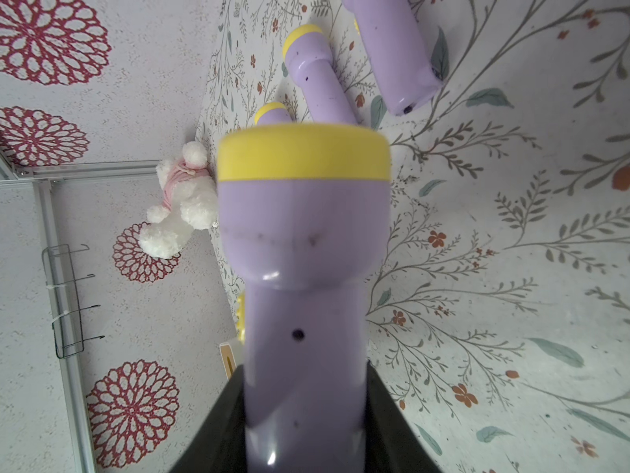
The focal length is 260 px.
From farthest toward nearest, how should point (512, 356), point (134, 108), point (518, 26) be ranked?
point (134, 108) → point (512, 356) → point (518, 26)

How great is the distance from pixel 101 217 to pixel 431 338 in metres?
0.852

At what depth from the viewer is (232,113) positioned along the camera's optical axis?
1.598ft

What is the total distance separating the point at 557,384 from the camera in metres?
0.174

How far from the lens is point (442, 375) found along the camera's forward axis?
0.239 metres

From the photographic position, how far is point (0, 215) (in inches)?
23.59

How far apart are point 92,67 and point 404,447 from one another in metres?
0.708

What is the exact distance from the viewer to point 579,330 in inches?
6.32

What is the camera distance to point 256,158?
0.202ft

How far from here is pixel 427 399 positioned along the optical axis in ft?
0.841

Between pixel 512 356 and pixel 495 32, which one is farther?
pixel 512 356

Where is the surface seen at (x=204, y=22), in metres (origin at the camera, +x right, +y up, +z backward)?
(-0.213, 0.381, -0.488)

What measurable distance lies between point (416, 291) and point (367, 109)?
6.41 inches

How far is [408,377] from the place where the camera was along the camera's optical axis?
0.270m

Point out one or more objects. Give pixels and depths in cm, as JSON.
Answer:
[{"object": "flashlight", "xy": [304, 253], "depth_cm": 6.2}]

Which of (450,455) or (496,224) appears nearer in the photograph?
(496,224)

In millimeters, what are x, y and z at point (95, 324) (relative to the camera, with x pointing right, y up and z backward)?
(-549, -205, -640)

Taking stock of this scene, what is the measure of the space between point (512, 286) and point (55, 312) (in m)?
0.857
